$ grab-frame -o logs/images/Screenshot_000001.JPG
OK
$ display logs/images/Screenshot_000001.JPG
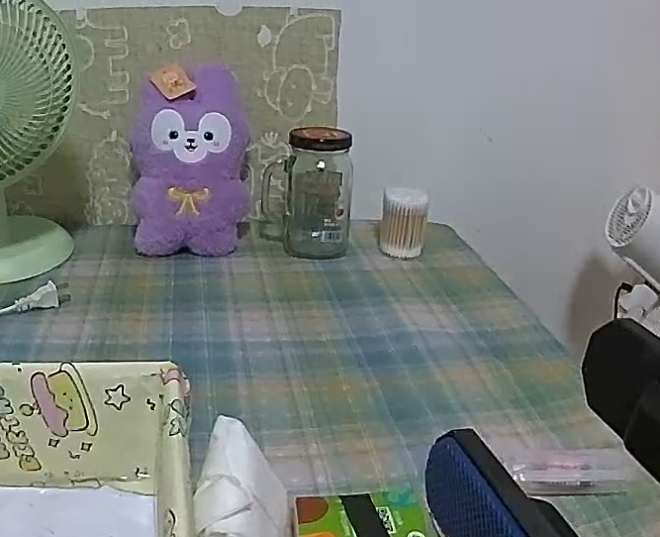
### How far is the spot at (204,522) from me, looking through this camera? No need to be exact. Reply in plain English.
In camera coordinates, the spot at (204,522) has a depth of 26 centimetres.

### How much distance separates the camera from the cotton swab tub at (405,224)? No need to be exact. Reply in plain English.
The cotton swab tub at (405,224) appears at a camera distance of 71 centimetres.

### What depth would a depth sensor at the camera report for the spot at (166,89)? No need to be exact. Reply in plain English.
The z-distance from the camera to the spot at (166,89) is 67 centimetres.

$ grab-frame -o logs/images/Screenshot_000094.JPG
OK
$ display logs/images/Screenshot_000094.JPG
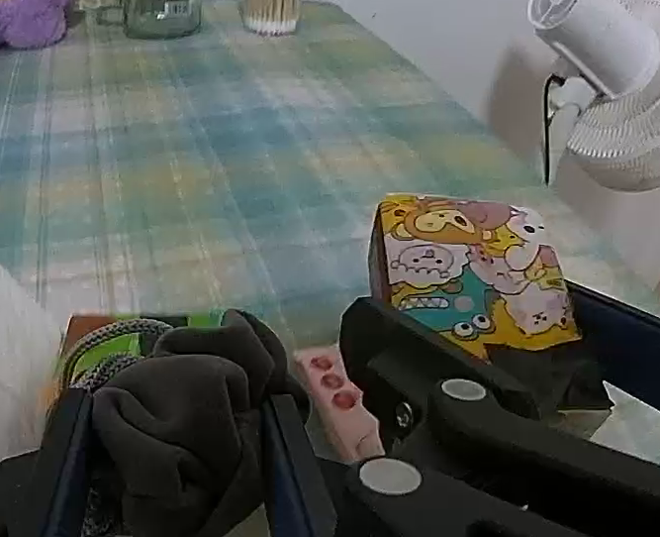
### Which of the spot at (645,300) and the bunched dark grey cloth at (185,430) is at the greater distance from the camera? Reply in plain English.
Of the two, the spot at (645,300) and the bunched dark grey cloth at (185,430), the farther is the spot at (645,300).

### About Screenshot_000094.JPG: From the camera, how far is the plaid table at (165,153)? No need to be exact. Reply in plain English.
The range from the camera to the plaid table at (165,153) is 35 centimetres.

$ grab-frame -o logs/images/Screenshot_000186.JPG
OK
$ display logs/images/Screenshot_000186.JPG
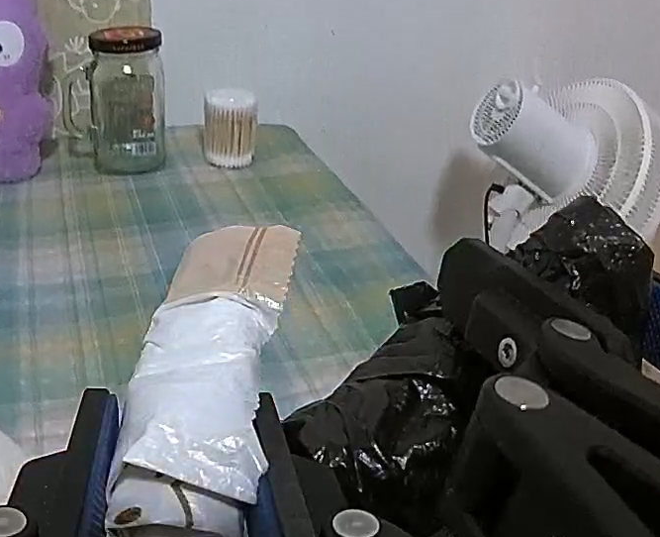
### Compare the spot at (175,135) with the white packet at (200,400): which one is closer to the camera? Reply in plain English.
From the camera's viewpoint, the closer of the spot at (175,135) and the white packet at (200,400) is the white packet at (200,400).

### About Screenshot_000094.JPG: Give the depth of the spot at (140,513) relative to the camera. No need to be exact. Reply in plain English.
The image puts the spot at (140,513) at a depth of 10 centimetres.

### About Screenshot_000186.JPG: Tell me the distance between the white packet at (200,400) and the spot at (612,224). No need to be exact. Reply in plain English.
The estimated distance from the spot at (612,224) to the white packet at (200,400) is 9 centimetres.

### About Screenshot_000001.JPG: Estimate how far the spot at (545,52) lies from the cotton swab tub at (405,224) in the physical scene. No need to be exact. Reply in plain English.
The distance from the cotton swab tub at (405,224) to the spot at (545,52) is 35 centimetres.

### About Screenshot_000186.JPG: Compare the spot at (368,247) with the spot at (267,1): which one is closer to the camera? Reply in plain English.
Between the spot at (267,1) and the spot at (368,247), the nearer to the camera turns out to be the spot at (368,247).

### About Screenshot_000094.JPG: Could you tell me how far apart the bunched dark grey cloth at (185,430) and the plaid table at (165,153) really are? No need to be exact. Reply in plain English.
The distance from the bunched dark grey cloth at (185,430) to the plaid table at (165,153) is 28 centimetres.

